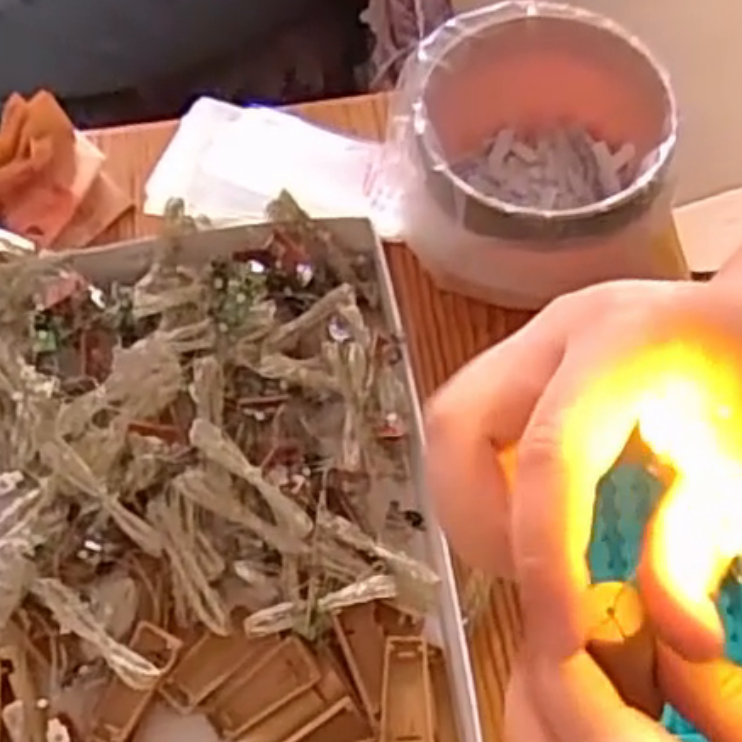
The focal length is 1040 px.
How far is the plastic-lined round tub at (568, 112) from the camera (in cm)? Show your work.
Edges: (534, 1), (534, 310)
True span ≈ 14.3 cm
Span in the image = 310 − 1 = 309 px
Distance from the camera = focal length × true span ÷ span in the image = 1040 × 14.3 ÷ 309 = 48.1 cm
